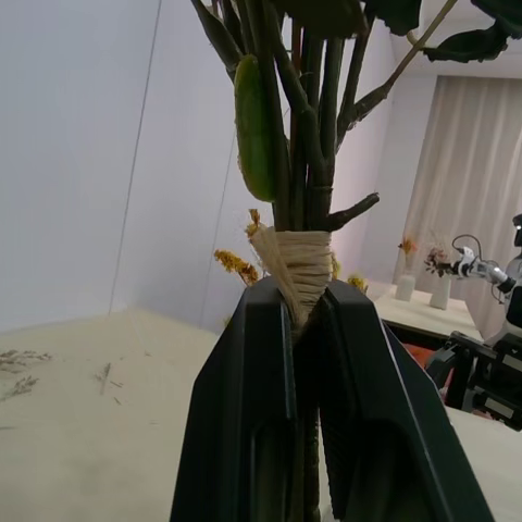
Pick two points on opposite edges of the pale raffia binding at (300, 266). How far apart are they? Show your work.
True size ≈ 1.2 cm
Edge pixels: (275, 279), (331, 252)
Size in pixels = √((331 - 275)² + (279 - 252)²) = 62 px
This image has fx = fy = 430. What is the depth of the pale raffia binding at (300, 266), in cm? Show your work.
Depth = focal length × true size / size in pixels = 430 × 1.2 / 62 = 8.3 cm
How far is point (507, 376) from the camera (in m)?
0.279
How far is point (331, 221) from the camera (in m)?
0.094
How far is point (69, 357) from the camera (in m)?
0.547
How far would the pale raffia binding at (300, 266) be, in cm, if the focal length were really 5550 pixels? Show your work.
Depth = focal length × true size / size in pixels = 5550 × 1.2 / 62 = 107.4 cm
